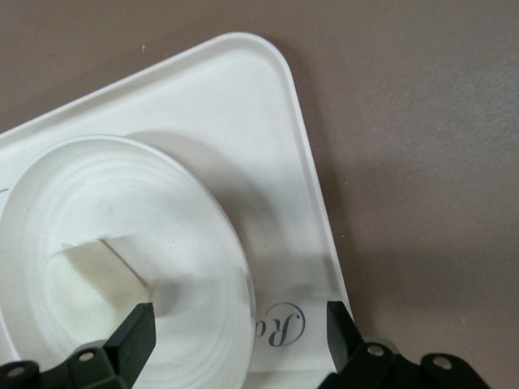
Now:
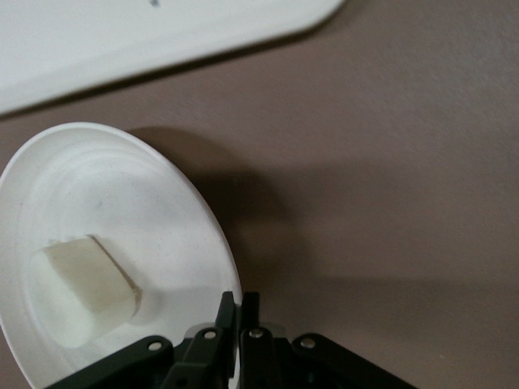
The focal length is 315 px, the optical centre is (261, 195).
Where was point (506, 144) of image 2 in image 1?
out of view
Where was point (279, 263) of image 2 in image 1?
out of view
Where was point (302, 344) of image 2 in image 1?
on the gripper
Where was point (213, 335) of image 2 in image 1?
on the gripper
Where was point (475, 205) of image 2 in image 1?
out of view
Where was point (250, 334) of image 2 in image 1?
on the gripper
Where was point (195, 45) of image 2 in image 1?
out of view
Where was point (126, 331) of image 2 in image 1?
out of view
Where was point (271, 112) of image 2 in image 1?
out of view
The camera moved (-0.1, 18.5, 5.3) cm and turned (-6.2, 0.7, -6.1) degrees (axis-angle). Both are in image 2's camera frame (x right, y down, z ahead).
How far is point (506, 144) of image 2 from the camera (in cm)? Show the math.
In image 1: out of view, so can't triangulate
Depth by eye ≈ 13.7 cm
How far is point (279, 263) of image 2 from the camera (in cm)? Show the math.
In image 1: out of view, so can't triangulate
Depth by eye ≈ 17.9 cm
